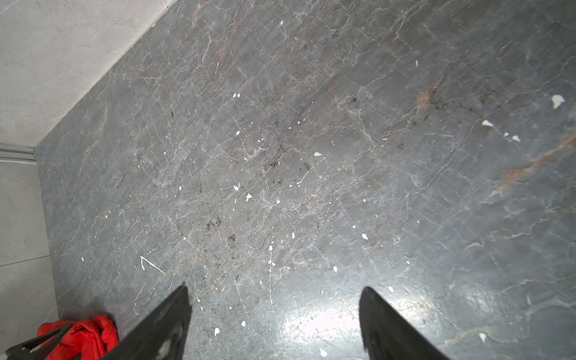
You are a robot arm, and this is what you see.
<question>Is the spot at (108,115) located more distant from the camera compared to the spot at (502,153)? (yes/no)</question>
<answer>Yes.</answer>
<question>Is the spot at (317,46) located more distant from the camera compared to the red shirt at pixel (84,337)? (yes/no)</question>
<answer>No.</answer>
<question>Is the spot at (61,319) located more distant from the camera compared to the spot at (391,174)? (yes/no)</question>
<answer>Yes.</answer>
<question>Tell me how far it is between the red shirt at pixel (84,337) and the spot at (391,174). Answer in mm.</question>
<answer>606</answer>
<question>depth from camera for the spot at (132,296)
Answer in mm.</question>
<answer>382</answer>
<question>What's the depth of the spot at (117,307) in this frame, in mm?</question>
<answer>399</answer>
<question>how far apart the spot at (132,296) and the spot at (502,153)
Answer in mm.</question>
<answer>565</answer>
